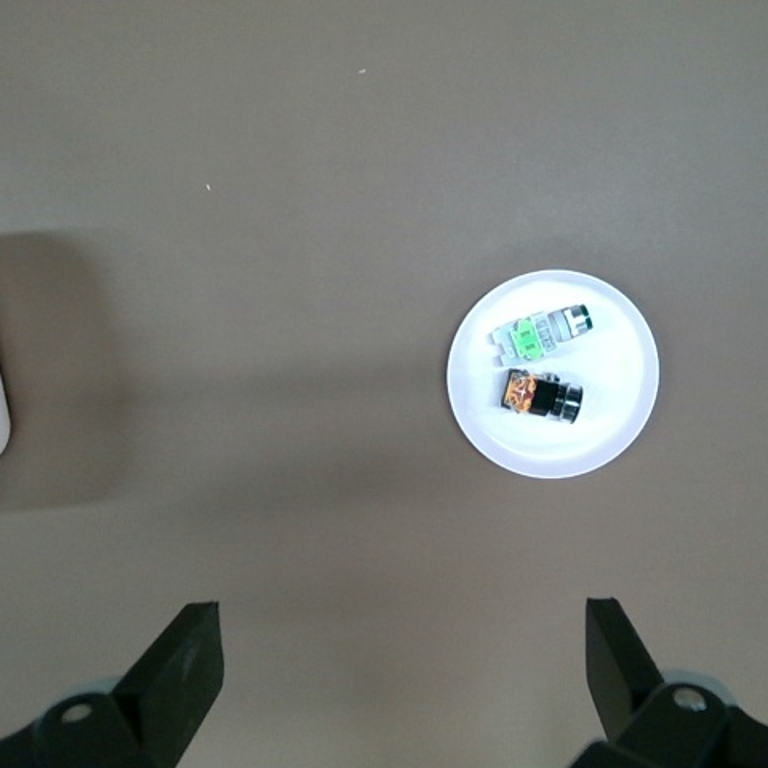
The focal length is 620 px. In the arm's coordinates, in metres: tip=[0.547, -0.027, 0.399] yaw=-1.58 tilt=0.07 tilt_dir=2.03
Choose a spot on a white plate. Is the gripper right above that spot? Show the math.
White plate: at (612, 360)
Going straight down, the gripper lands at: (453, 390)
Gap right in the picture ≈ 0.142 m
Gap up in the picture ≈ 0.023 m
Picture right, in the arm's axes = (cos(yaw), sin(yaw)) = (cos(-1.58), sin(-1.58)) = (-0.009, -1.000)
Picture up, in the arm's axes = (-sin(yaw), cos(yaw)) = (1.000, -0.009)
Move = gap right × picture right + gap up × picture up = 0.142 × (-0.009, -1.000) + 0.023 × (1.000, -0.009) = (0.022, -0.142) m
Goal = tip + move = (0.547, -0.027) + (0.022, -0.142) = (0.569, -0.169) m
Length of the move = √(0.022² + (-0.142)²) = 0.144 m
Lined up (within 0.02 m)? 0.144 ≥ 0.02, so no
